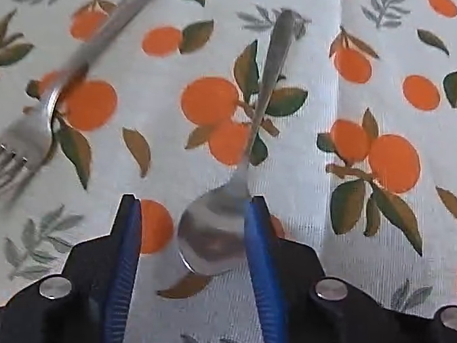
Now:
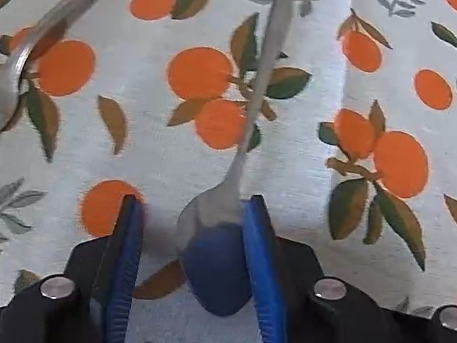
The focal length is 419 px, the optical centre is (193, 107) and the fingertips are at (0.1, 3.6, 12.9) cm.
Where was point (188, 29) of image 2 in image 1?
[195, 61]
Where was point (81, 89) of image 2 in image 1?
[107, 123]
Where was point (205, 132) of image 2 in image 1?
[218, 152]
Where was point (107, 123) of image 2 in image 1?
[132, 151]
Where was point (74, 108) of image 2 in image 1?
[102, 141]
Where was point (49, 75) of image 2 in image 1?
[77, 113]
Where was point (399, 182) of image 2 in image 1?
[393, 179]
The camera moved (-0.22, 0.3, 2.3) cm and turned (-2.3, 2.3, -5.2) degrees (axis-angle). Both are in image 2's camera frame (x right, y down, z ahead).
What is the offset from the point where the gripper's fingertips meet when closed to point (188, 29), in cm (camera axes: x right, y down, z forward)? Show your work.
Match in image 1: (195, 61)
Lens distortion: too large to triangulate
Depth by eye ~ 17.5 cm
Right of the camera = (x - centre x) * depth / focal length = (188 - 193) * 17.5 / 419 = -0.2 cm
Down from the camera = (y - centre y) * depth / focal length = (29 - 107) * 17.5 / 419 = -3.3 cm
From the fingertips = (right, down, depth) - fingertips = (-0.2, -3.3, 17.5) - (0.1, 3.6, 12.9) = (-0.3, -6.9, 4.6) cm
Between the fingers? no
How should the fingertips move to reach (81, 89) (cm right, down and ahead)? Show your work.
Match in image 1: (107, 123)
Lens distortion: too large to triangulate
Depth by eye ~ 15.7 cm
Right of the camera = (x - centre x) * depth / focal length = (81 - 193) * 15.7 / 419 = -4.2 cm
Down from the camera = (y - centre y) * depth / focal length = (89 - 107) * 15.7 / 419 = -0.7 cm
From the fingertips = (right, down, depth) - fingertips = (-4.2, -0.7, 15.7) - (0.1, 3.6, 12.9) = (-4.3, -4.3, 2.8) cm
Between the fingers? no
